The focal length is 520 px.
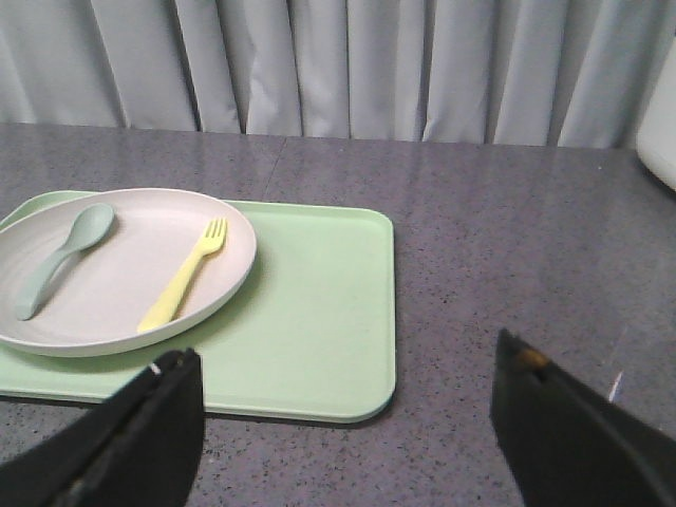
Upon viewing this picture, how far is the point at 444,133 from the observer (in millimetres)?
720

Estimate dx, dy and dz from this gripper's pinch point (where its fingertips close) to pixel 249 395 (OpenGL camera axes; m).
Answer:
(-0.059, -0.070, -0.229)

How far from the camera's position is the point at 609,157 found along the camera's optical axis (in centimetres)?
69.0

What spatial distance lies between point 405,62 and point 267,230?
310 mm

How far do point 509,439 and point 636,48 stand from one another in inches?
27.16

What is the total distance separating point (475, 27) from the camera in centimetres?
63.6

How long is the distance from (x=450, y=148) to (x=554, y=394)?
0.652 metres

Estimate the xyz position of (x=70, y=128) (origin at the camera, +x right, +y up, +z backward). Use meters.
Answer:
(-0.375, 0.160, -0.745)

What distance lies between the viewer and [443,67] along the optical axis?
66.6 cm

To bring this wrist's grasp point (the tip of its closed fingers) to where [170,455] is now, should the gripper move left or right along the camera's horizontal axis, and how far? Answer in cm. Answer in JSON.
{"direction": "left", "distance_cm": 3.4}

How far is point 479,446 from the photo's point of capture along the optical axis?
12.52 inches

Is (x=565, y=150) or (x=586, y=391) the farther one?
(x=565, y=150)

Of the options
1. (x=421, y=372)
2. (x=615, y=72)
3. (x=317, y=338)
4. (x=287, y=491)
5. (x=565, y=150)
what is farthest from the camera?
(x=565, y=150)

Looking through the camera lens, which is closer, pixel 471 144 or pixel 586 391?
pixel 586 391

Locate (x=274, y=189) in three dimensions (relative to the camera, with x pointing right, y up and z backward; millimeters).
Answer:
(-70, 60, -600)

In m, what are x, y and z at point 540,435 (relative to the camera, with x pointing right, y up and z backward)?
(0.036, -0.034, -0.092)

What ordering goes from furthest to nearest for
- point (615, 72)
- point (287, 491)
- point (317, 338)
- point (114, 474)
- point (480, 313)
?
point (615, 72)
point (480, 313)
point (317, 338)
point (287, 491)
point (114, 474)

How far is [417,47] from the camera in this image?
65.8 centimetres

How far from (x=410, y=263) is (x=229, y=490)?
0.840 ft

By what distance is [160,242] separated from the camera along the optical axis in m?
0.496

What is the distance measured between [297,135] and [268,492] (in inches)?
21.19

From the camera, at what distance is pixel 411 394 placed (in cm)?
35.0

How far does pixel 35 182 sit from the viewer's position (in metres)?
0.606

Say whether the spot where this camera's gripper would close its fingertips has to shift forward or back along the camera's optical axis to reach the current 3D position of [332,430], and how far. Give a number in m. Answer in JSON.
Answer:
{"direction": "forward", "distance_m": 0.208}

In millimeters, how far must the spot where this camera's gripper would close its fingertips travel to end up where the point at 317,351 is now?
268

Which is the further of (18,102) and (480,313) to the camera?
(18,102)

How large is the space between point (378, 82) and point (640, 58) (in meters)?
0.324
